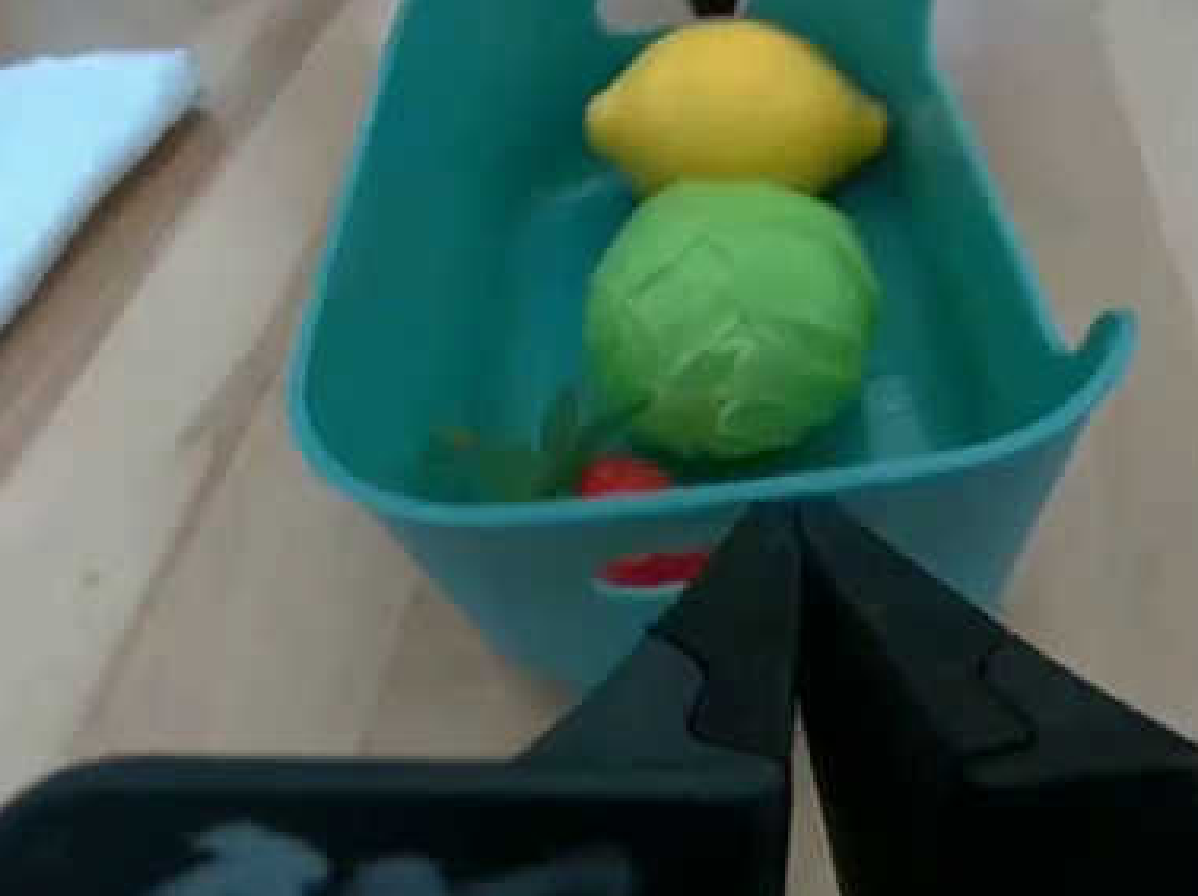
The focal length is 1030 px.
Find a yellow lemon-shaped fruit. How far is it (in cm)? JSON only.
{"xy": [729, 109], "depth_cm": 20.7}
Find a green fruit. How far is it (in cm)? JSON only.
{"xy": [735, 293], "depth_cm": 16.7}
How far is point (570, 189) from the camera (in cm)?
24.7
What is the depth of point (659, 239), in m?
0.18
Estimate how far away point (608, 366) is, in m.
0.17
